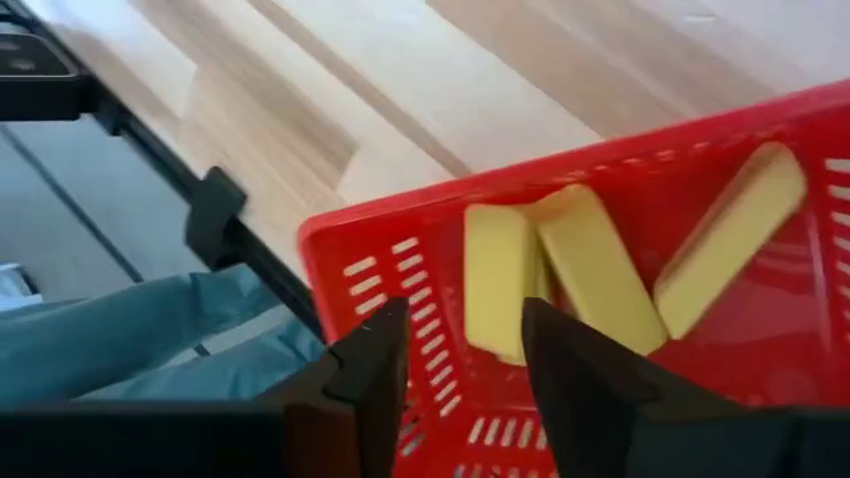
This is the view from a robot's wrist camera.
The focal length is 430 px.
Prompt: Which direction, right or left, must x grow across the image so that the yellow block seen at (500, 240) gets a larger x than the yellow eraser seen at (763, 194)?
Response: left

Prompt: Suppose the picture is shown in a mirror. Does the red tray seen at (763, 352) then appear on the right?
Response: no

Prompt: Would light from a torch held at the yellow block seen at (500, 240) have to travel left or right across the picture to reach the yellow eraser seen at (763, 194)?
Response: right

